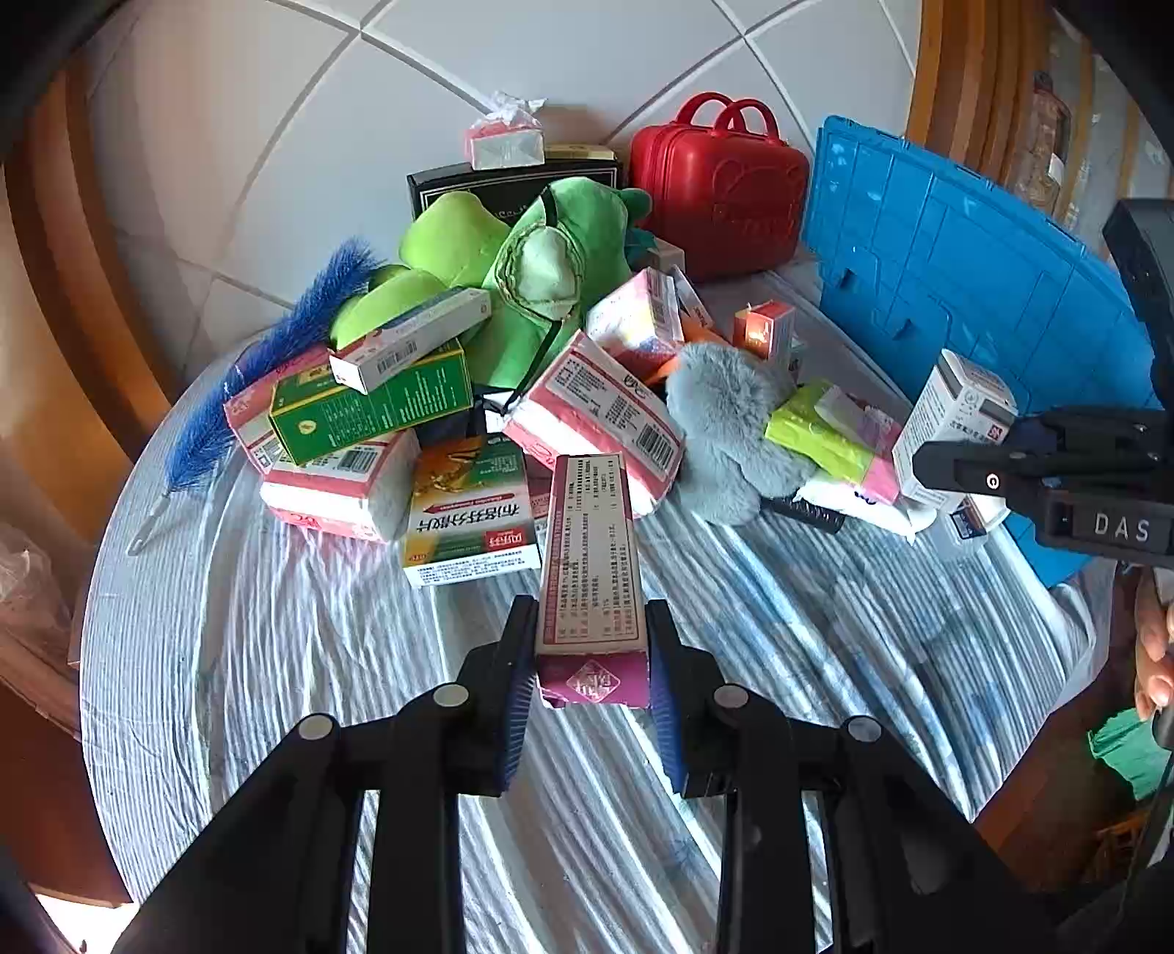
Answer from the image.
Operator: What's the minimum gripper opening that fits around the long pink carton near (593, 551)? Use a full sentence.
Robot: To grasp the long pink carton near (593, 551), the gripper must open about 1.1 in.
